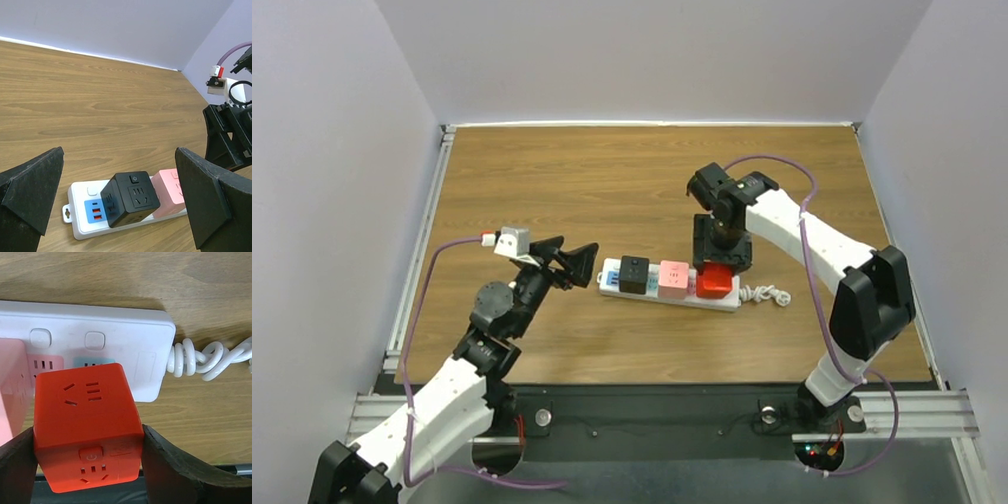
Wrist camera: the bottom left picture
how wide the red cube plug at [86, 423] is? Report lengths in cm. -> That'd be about 5.7 centimeters.
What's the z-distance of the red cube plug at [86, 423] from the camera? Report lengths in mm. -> About 130 millimeters from the camera.
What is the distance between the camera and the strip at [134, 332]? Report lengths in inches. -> Roughly 7.3 inches from the viewpoint.
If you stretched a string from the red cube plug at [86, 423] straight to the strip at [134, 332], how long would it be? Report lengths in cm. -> About 9.2 centimeters, straight-line.
